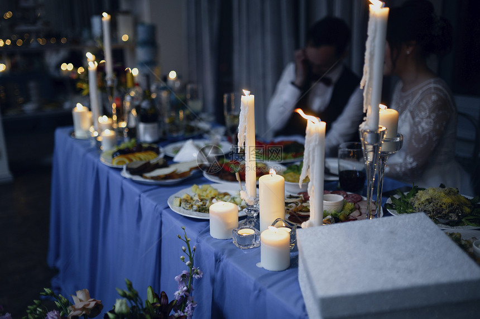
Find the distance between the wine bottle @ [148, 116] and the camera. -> 1.99 metres.
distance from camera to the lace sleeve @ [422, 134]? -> 1.83 metres.
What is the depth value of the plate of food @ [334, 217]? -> 1.23 metres.
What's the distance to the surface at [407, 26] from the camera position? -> 1.97 metres.
